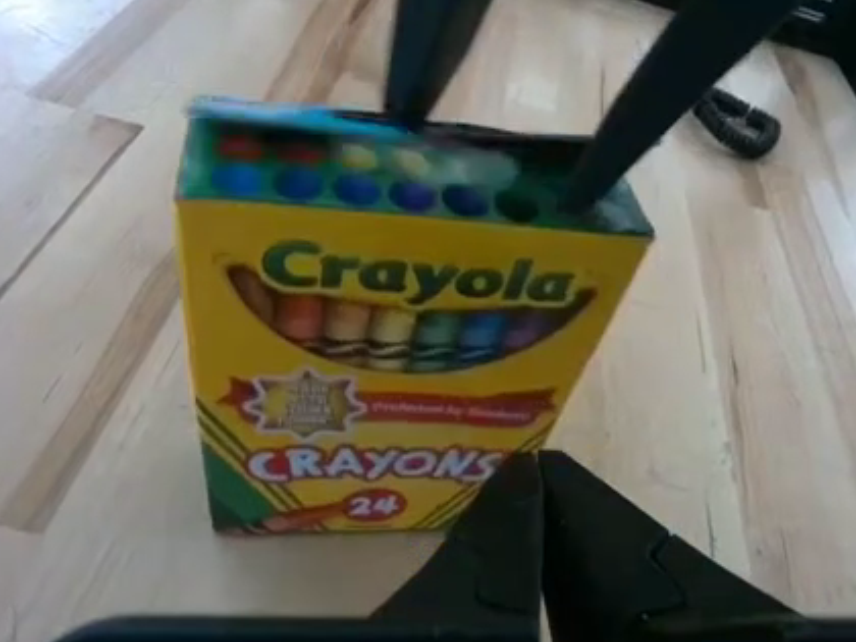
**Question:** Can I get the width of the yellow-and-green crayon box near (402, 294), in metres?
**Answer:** 0.068 m

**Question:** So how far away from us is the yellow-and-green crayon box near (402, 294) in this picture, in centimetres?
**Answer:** 10.3 cm

